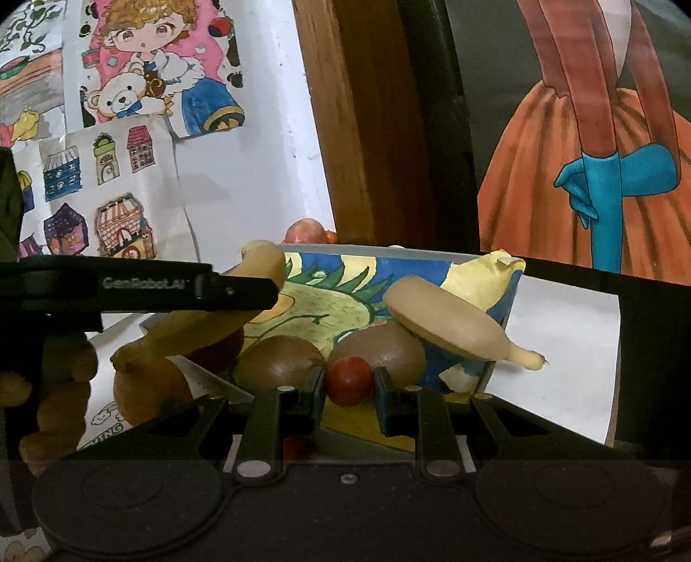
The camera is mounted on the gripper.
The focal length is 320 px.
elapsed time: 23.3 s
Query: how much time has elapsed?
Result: 23.3 seconds
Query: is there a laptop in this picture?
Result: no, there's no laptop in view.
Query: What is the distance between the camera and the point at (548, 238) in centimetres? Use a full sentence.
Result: As far as I can tell, the point at (548, 238) is 52.9 centimetres from the camera.
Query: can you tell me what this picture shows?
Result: a black gripper is reaching in around a small red fruit by a painted tray with bananas and other fruit, with colourful drawings and a painted figure in an orange skirt behind.
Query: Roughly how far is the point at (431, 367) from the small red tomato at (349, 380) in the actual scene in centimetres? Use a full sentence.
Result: Measured point to point, the point at (431, 367) and the small red tomato at (349, 380) are 10.1 centimetres apart.
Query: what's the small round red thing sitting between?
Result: the two black gripper jaws
